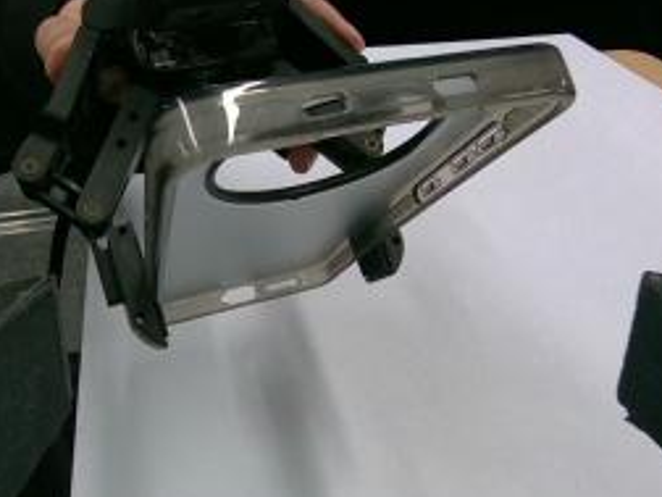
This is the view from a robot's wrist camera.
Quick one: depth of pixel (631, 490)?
~231 millimeters

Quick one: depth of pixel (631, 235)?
~367 millimeters

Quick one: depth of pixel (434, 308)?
~305 millimeters

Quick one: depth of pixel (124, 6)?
~180 millimeters

